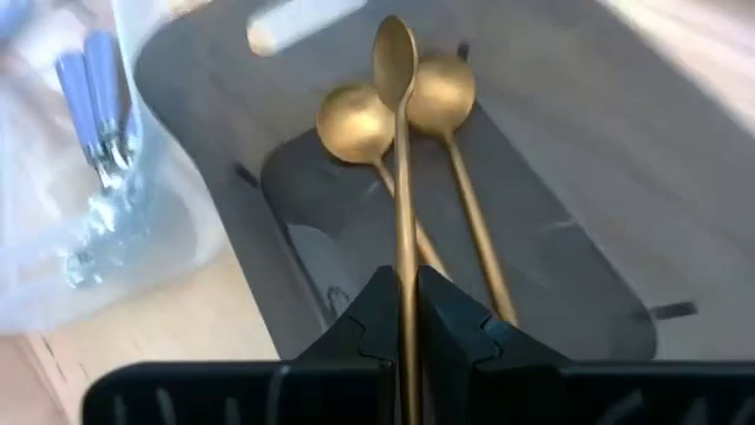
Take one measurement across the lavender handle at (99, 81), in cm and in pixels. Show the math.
Real size ≈ 1.8 cm
Edges: (88, 83), (118, 78)
Size in pixels = sqrt((118 - 88)^2 + (83 - 78)^2) = 30 px
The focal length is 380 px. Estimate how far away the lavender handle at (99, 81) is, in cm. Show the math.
Depth = focal length * real size / size in pixels = 380 * 1.8 / 30 = 22.8 cm
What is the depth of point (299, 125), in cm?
21.6
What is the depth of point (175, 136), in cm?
21.8
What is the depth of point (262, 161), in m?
0.210
